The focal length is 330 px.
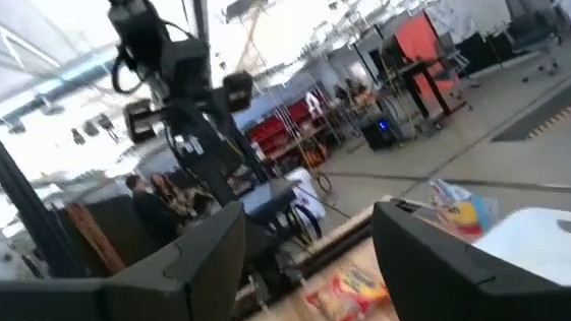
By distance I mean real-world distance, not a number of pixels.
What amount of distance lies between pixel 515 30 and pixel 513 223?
5.142m

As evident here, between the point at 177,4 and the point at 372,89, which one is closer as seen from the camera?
the point at 177,4

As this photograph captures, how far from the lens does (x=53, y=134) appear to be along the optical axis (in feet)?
12.775

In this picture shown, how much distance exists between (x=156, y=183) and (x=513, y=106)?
155.93 inches

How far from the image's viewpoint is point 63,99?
3859 millimetres

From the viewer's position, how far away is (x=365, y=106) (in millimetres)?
4911

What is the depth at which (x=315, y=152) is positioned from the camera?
5150mm

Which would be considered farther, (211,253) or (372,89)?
(372,89)

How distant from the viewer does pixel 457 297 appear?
2.50 inches

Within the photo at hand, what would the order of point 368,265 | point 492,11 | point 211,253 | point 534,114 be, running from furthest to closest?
point 492,11 > point 534,114 > point 368,265 > point 211,253

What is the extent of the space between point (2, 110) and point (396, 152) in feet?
15.660

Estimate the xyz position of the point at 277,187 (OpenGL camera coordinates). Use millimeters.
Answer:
(-34, -109, -1332)

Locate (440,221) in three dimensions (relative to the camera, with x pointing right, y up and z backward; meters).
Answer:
(0.263, -0.105, -0.561)

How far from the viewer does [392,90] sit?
15.738 feet

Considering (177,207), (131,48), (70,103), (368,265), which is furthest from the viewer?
(70,103)

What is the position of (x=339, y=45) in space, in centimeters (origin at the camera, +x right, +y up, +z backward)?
(83.5, 179.3, -510.2)

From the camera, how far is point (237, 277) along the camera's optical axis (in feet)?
0.309

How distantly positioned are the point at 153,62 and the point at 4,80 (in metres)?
4.294

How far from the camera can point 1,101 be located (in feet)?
12.064

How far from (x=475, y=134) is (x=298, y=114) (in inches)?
96.87

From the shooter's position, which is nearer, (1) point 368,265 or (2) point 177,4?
(1) point 368,265

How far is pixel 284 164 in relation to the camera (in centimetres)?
507.9

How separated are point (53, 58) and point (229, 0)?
221.7 cm
